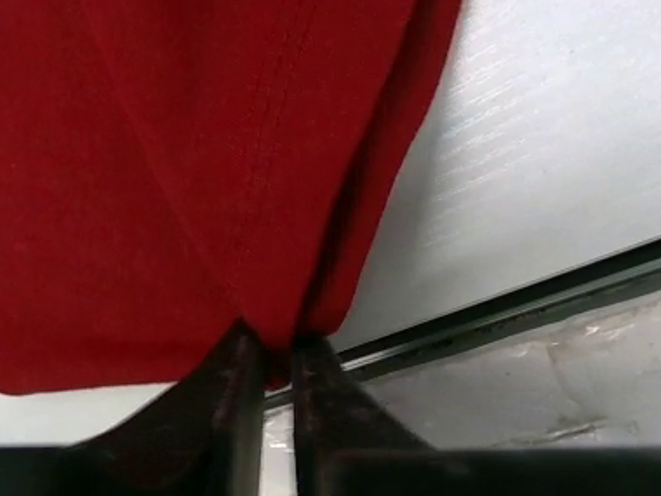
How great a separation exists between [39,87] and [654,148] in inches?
5.10

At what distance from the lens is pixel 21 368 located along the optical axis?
180 mm

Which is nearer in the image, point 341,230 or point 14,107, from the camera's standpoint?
point 341,230

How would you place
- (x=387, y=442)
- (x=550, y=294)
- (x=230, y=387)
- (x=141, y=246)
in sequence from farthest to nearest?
(x=141, y=246)
(x=550, y=294)
(x=230, y=387)
(x=387, y=442)

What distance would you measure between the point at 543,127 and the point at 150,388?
0.08 metres

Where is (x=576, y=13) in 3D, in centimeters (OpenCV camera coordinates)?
(4.1, -3.9, 11.6)

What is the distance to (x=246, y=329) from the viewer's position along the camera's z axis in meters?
0.14

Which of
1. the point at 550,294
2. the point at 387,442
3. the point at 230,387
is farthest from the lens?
the point at 550,294

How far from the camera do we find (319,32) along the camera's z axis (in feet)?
0.41

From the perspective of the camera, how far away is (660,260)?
12.5cm

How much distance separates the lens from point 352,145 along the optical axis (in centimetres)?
13.0

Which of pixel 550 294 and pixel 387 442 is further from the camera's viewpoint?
pixel 550 294

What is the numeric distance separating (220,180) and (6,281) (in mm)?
74

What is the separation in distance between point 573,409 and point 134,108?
4.29 inches

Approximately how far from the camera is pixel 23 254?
6.69 inches

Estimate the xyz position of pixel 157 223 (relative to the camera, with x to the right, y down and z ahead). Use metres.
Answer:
(-0.039, -0.005, 0.152)

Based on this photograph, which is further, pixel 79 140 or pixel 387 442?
pixel 79 140

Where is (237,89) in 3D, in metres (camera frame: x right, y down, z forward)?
(-0.019, -0.031, 0.135)

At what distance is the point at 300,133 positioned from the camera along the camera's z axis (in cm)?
13.2

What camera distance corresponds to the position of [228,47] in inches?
5.29

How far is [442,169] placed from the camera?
0.13 m

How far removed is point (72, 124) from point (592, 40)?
11.0 cm
